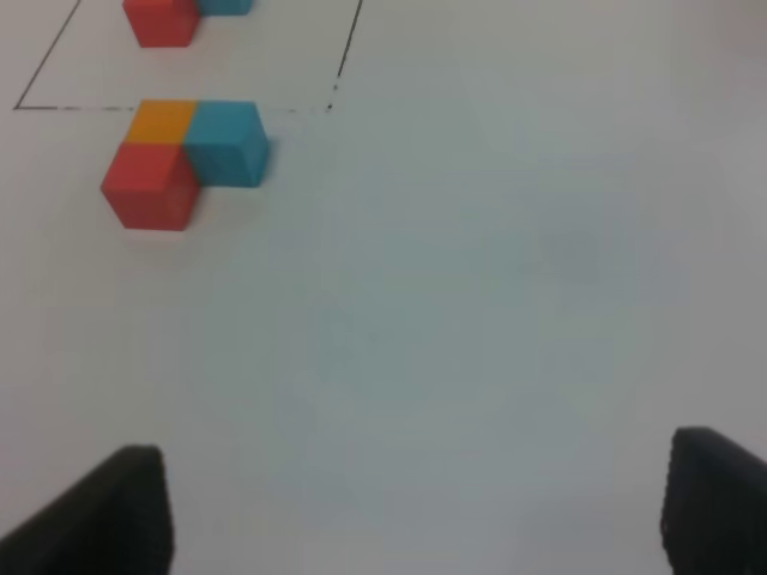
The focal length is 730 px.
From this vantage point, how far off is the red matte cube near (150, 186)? Approximately 44.2 cm.
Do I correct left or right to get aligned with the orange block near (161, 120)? Hmm, left.
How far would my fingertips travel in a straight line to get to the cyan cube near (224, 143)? About 37.2 cm straight-line.
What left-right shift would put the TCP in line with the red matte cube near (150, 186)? Probably 13.4 cm left.
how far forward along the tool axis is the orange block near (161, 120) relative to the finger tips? 38.7 cm forward.
